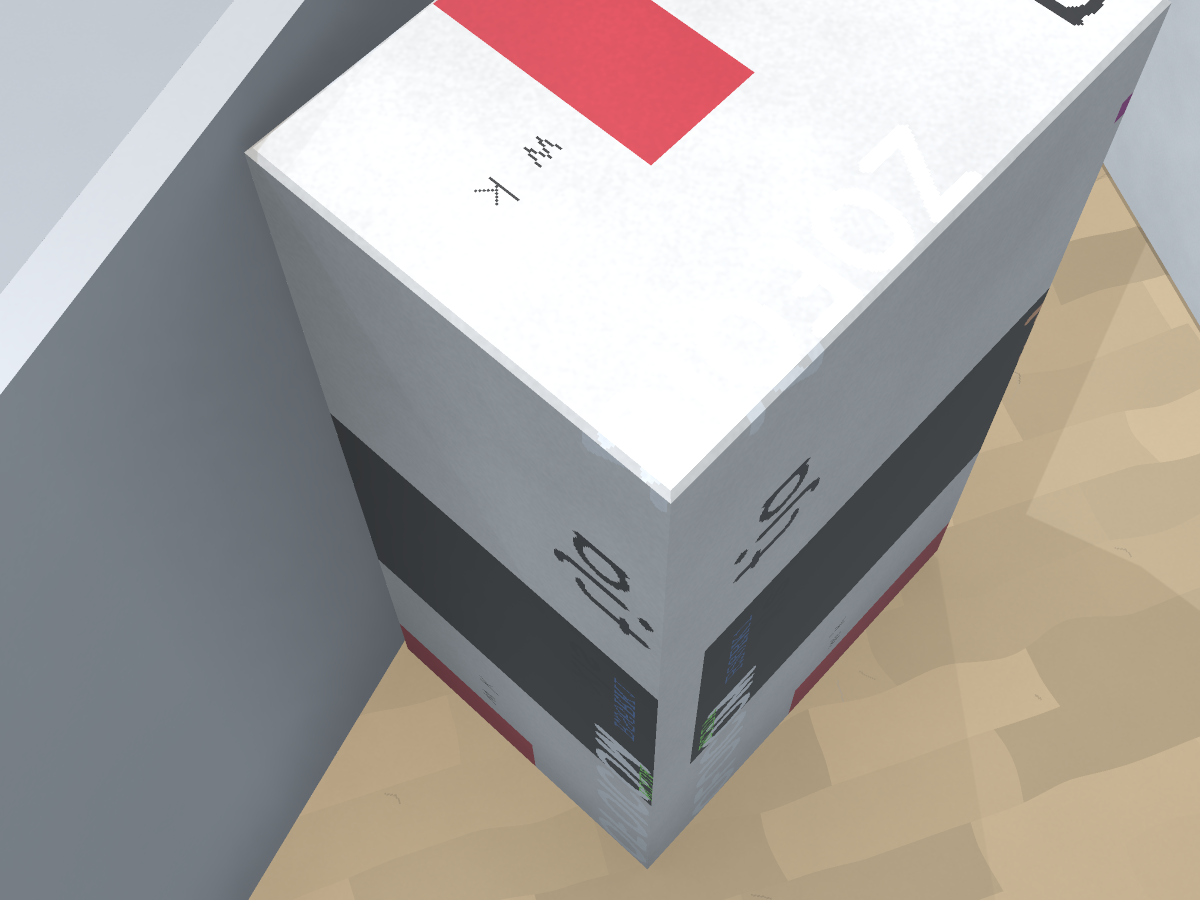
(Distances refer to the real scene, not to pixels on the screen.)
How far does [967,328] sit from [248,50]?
0.331ft

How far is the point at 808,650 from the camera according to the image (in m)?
0.295

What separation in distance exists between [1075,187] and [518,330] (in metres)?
0.087

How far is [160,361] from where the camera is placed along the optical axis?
0.637 ft

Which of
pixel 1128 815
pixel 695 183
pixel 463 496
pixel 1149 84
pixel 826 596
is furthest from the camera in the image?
pixel 1149 84

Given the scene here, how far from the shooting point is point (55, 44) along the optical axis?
0.401 m

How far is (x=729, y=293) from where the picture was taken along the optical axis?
0.178m

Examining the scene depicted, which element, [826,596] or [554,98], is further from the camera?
[826,596]

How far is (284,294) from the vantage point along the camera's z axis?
217 mm

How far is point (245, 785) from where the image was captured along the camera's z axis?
11.17 inches

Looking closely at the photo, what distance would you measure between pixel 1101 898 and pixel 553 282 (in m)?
0.193

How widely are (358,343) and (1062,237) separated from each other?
101 millimetres

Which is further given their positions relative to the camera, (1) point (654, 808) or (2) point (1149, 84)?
(2) point (1149, 84)

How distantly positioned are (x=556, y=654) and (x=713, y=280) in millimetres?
86

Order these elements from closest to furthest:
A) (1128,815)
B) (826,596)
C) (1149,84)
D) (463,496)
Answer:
(463,496), (826,596), (1128,815), (1149,84)

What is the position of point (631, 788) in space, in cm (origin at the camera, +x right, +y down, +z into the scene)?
(0.5, 5.6, 27.4)

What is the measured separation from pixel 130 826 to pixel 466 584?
0.199 ft

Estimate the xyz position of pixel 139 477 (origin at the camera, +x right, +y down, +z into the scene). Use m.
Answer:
(-0.056, 0.003, 0.202)

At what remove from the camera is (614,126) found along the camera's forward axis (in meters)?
0.188

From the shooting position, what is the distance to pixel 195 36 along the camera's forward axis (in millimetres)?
402

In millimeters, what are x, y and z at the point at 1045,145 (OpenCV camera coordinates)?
(52, -35, 193)

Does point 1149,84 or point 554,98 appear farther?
point 1149,84

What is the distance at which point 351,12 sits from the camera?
0.201 meters
